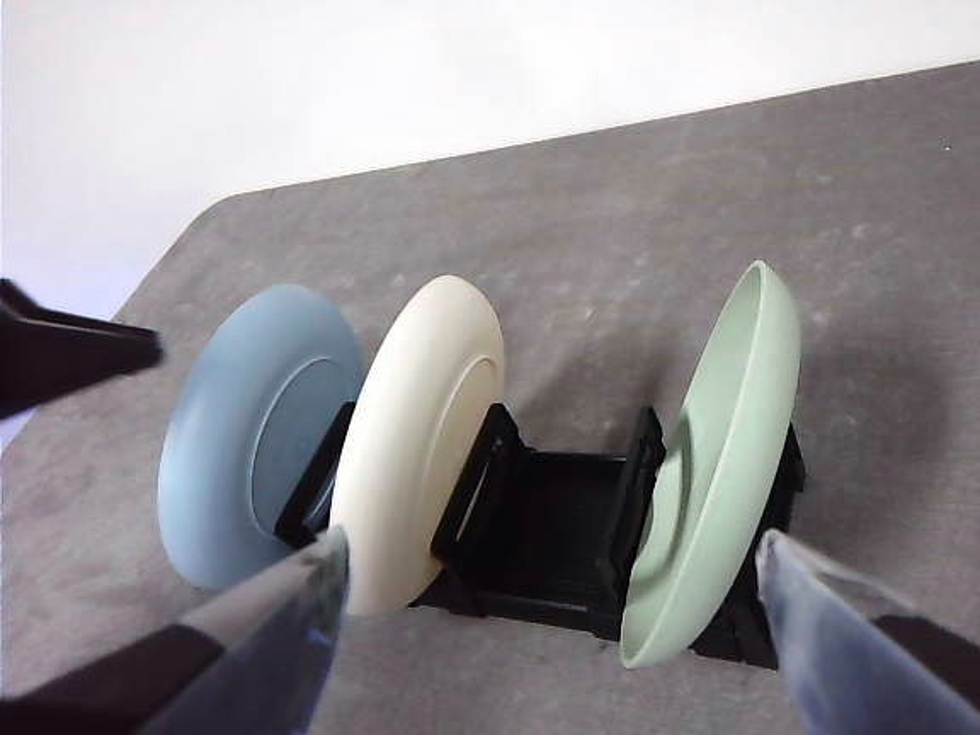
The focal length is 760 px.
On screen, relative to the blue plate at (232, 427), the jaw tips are lower.
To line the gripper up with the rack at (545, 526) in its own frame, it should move 7 mm to the left and 179 mm down.
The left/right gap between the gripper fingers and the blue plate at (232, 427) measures 178 mm to the left.
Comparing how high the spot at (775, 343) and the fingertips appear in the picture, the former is higher.
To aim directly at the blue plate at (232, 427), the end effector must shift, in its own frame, down.
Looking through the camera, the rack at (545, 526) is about 494 mm away.
